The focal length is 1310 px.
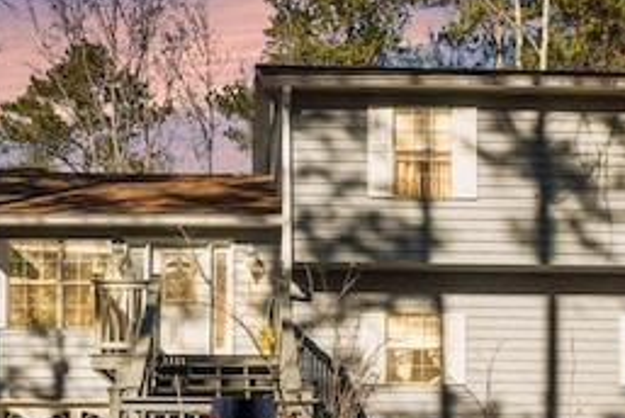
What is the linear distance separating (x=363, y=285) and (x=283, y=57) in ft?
42.0

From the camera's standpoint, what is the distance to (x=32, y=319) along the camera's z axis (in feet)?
63.5

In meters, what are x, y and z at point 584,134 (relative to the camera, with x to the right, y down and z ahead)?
(3.85, -1.05, 18.76)

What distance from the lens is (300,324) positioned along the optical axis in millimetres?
18728

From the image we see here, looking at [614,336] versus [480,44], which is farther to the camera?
[480,44]

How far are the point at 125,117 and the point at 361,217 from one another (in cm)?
1528

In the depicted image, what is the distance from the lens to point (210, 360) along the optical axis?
707 inches

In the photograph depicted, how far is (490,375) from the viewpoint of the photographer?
741 inches

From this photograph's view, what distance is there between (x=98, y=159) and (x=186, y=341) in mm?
14465

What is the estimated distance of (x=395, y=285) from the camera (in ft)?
61.9

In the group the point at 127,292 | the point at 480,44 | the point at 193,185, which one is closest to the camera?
the point at 127,292

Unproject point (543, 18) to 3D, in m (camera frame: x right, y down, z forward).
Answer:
(5.03, -4.16, 28.88)

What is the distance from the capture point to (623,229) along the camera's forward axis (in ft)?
60.8

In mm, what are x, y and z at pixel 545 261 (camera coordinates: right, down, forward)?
(3243, 730, 18361)

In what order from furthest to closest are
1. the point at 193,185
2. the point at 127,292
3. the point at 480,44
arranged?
1. the point at 480,44
2. the point at 193,185
3. the point at 127,292

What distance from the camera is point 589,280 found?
19088mm

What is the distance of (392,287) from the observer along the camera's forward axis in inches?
743

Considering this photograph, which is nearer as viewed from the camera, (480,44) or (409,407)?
(409,407)

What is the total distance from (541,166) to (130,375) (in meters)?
6.88

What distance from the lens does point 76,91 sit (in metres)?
32.7

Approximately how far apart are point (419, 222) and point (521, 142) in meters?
1.87

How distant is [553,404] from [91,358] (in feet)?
21.6
